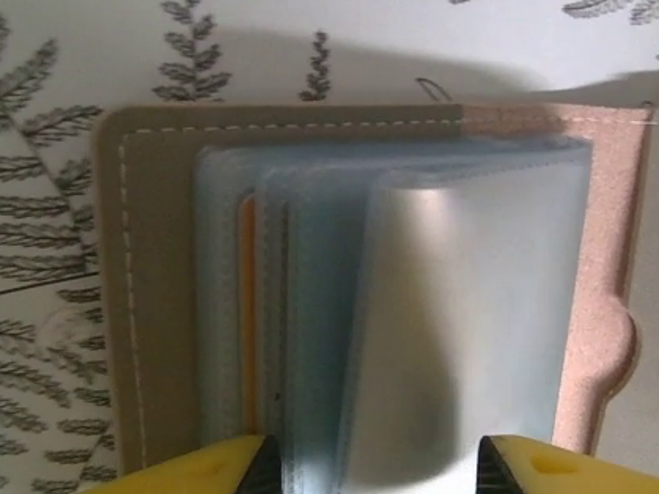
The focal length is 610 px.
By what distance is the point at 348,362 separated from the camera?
91mm

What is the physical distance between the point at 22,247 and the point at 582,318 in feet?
0.342

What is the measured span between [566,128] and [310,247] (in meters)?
0.059

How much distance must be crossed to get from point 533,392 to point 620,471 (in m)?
0.040

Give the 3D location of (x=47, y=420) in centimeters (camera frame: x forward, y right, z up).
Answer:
(9.3, -4.2, -2.6)

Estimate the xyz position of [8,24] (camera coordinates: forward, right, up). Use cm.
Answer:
(7.7, -3.9, 2.7)

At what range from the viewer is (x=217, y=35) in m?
0.087

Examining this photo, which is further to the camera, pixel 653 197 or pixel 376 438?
pixel 653 197

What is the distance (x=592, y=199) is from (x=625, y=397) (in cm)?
5.2

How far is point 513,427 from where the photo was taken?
0.364 feet

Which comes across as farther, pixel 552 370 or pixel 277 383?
pixel 552 370

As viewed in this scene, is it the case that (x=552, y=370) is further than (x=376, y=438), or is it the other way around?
(x=552, y=370)

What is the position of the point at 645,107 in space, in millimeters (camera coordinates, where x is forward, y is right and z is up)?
(126, 68, 30)

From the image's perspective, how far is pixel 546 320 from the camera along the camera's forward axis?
0.107 m

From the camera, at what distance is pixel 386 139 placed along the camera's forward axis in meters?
0.100

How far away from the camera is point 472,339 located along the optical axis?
0.314ft

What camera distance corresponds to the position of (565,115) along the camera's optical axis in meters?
0.112

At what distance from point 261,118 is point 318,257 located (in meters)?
0.024

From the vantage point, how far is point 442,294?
90 millimetres

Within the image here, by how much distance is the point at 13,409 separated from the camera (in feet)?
0.298

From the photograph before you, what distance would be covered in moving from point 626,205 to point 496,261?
46 mm
